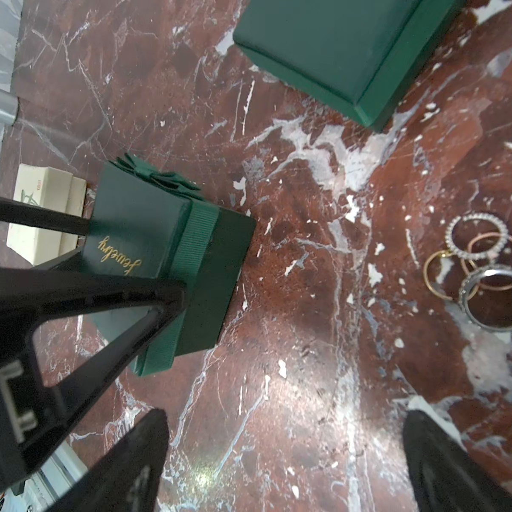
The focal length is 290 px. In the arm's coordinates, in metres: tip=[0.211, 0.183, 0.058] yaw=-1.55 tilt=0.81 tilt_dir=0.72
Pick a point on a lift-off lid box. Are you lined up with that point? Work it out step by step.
Lift-off lid box: at (203, 284)
Where the gripper would land, going straight down: (344, 384)
Offset right in the picture ≈ -0.067 m
Offset up in the picture ≈ 0.044 m
Picture right, in the arm's axes = (cos(yaw), sin(yaw)) = (cos(-1.55), sin(-1.55)) = (0.021, -1.000)
Picture up, in the arm's axes = (-sin(yaw), cos(yaw)) = (1.000, 0.021)
Move = offset right × picture right + offset up × picture up = -0.067 × (0.021, -1.000) + 0.044 × (1.000, 0.021) = (0.043, 0.068) m
Target = tip + move = (0.211, 0.183) + (0.043, 0.068) = (0.254, 0.251) m
Distance to move = √(0.043² + 0.068²) = 0.080 m
Lined up (within 0.02 m)? 0.080 ≥ 0.02, so no
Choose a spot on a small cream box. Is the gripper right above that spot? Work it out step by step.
Small cream box: at (54, 186)
Where the gripper would land, going straight down: (344, 384)
Offset right in the picture ≈ -0.277 m
Offset up in the picture ≈ 0.135 m
Picture right, in the arm's axes = (cos(yaw), sin(yaw)) = (cos(-1.55), sin(-1.55)) = (0.021, -1.000)
Picture up, in the arm's axes = (-sin(yaw), cos(yaw)) = (1.000, 0.021)
Move = offset right × picture right + offset up × picture up = -0.277 × (0.021, -1.000) + 0.135 × (1.000, 0.021) = (0.129, 0.280) m
Target = tip + move = (0.211, 0.183) + (0.129, 0.280) = (0.340, 0.463) m
Distance to move = √(0.129² + 0.280²) = 0.308 m
Lined up (within 0.02 m)? 0.308 ≥ 0.02, so no
